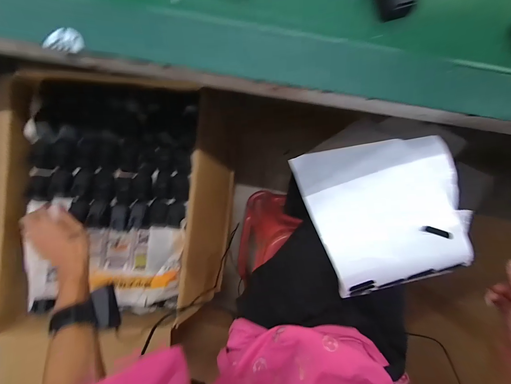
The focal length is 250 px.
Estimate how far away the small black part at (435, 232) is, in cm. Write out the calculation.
Endpoints: (424, 228), (451, 236)
Actual span ≈ 3.6 cm
Span in pixels = √((451 - 424)² + (236 - 228)²) = 28 px
Depth = focal length × actual span / span in pixels = 250 × 3.6 / 28 = 32.1 cm
